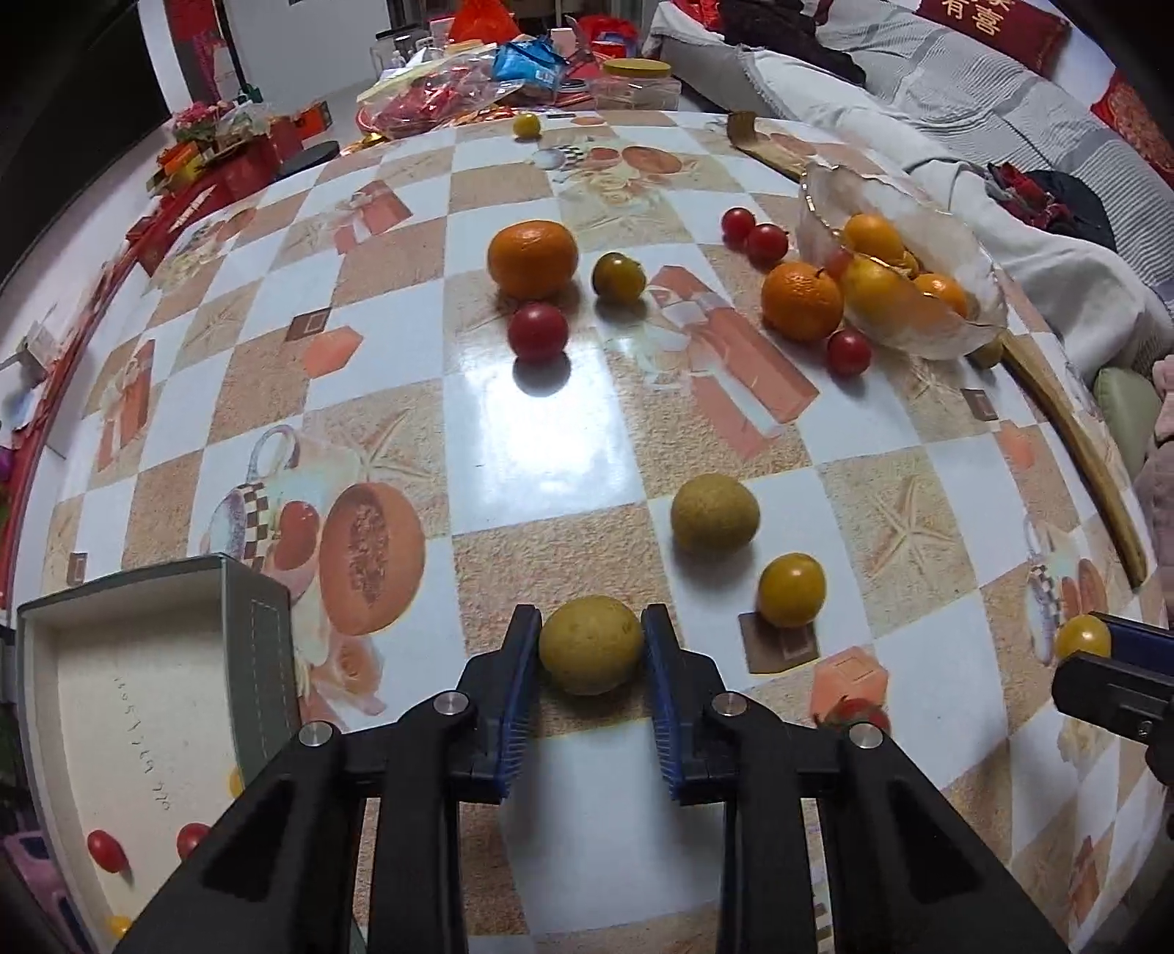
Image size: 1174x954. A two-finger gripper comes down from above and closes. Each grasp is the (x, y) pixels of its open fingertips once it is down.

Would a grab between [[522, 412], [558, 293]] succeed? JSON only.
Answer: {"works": false, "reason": "blocked"}

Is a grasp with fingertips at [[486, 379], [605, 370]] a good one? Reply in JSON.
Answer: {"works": false, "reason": "slips"}

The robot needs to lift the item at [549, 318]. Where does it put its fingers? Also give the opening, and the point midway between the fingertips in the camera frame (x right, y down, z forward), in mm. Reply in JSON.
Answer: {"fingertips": [[485, 353], [598, 338]], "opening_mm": 44, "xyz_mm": [-19, -60, 166]}

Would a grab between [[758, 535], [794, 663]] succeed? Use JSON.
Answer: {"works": false, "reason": "blocked"}

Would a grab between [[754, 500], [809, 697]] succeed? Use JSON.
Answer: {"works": false, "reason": "blocked"}

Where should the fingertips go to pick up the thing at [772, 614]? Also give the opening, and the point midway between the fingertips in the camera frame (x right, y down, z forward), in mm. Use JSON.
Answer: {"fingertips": [[732, 649], [820, 543]], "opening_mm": 47, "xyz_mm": [58, 28, 128]}

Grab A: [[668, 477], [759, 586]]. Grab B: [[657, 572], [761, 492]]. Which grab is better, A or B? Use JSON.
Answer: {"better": "B", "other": "blocked"}

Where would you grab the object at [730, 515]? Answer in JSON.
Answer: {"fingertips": [[700, 588], [714, 468]]}

